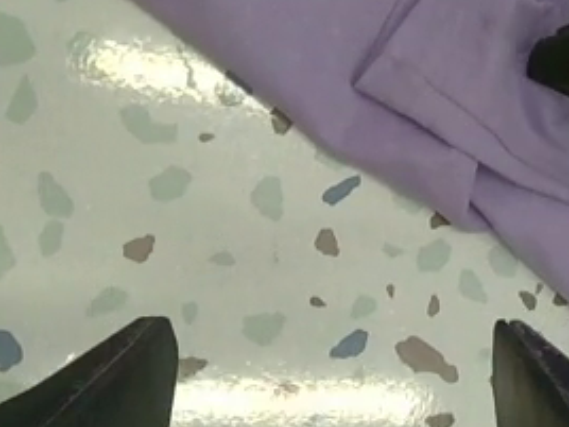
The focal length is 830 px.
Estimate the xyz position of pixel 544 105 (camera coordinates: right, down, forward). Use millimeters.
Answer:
(105, -44, 324)

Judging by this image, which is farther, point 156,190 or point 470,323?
point 470,323

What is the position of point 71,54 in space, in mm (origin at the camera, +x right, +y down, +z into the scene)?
(-67, -51, 271)

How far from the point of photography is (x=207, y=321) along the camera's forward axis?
0.291 m

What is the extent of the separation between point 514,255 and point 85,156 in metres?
0.170

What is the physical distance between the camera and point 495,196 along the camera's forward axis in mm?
323

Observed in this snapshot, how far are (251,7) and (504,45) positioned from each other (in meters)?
0.103

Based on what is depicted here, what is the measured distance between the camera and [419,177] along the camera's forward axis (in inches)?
12.26

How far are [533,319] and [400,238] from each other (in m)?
0.072

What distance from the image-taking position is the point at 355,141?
302 millimetres

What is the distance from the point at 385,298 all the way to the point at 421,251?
2.3 centimetres

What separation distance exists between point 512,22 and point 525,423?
238 mm

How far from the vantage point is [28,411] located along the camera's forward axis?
101mm

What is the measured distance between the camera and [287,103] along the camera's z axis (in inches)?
11.54

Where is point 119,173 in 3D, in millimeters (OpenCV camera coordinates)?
(-53, -13, 278)

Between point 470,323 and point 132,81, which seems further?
point 470,323

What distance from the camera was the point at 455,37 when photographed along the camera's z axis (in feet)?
1.023

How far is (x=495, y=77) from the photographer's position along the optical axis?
319 millimetres

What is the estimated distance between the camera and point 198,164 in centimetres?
28.6

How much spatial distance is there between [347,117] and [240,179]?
0.045 meters
